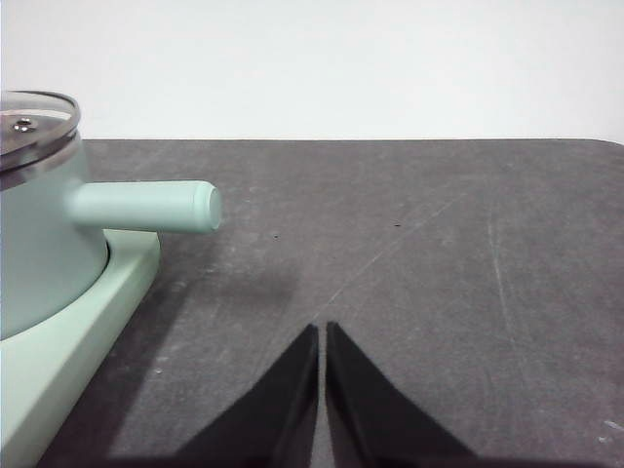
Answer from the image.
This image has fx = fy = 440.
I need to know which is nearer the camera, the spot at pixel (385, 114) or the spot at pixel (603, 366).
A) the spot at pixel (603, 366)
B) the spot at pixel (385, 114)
A) the spot at pixel (603, 366)
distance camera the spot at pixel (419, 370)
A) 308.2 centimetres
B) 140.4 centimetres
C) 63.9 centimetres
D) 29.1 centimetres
D) 29.1 centimetres
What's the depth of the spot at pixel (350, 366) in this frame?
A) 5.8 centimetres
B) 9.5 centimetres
B) 9.5 centimetres
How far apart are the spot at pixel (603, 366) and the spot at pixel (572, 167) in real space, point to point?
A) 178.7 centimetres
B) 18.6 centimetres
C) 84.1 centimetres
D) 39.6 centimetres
D) 39.6 centimetres
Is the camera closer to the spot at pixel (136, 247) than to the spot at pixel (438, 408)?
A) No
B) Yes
A) No
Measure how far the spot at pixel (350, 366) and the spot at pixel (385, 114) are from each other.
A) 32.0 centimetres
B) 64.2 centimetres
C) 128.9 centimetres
B) 64.2 centimetres
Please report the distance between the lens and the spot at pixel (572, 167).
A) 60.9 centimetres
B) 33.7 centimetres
A) 60.9 centimetres
